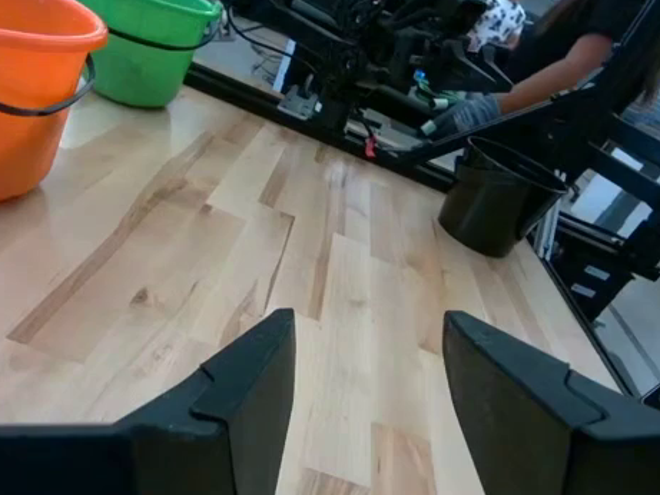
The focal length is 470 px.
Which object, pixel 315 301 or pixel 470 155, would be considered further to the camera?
pixel 470 155

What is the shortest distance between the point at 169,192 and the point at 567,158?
0.613 metres

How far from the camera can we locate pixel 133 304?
1.016 ft

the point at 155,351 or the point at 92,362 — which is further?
the point at 155,351

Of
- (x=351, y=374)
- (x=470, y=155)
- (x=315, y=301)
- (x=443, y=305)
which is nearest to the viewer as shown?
(x=351, y=374)

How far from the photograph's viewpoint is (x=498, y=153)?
2.193 ft

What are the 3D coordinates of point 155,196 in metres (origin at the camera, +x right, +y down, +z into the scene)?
(-0.161, -0.047, 0.427)

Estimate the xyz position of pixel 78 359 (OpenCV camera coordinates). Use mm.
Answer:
(-142, 64, 260)

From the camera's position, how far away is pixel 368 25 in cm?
64.7

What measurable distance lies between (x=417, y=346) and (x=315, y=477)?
165 mm

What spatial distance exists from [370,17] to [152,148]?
0.355 meters

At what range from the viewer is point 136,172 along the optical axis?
0.450 meters

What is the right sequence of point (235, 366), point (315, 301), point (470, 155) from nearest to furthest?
point (235, 366) → point (315, 301) → point (470, 155)

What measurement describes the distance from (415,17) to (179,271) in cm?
47.1

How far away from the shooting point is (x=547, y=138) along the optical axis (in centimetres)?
73.8

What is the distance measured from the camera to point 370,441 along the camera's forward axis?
29.3 cm

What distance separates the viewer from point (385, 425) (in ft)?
1.011

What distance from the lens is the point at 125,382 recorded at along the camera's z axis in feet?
0.853

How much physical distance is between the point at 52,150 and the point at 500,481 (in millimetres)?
375

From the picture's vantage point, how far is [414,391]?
347 mm

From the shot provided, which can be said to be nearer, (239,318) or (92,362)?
(92,362)

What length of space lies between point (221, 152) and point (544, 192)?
1.302 feet

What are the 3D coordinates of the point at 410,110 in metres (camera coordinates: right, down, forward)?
(0.183, -0.313, 1.063)
